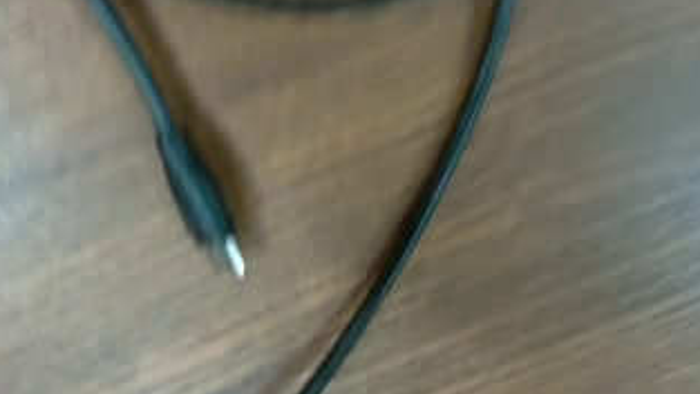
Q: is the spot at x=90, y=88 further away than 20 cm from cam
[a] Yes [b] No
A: b
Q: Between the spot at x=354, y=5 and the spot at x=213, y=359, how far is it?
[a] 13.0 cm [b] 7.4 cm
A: b
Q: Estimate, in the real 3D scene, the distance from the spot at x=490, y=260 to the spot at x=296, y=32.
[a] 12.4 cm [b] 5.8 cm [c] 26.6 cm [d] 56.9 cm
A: b
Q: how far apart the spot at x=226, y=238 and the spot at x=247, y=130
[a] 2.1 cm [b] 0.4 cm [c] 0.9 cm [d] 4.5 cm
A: a
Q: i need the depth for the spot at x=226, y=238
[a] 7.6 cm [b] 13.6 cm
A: b
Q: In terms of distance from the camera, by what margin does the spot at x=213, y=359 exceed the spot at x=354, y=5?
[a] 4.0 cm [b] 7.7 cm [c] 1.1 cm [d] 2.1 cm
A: d
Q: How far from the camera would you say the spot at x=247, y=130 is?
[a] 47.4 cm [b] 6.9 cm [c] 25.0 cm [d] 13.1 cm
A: d
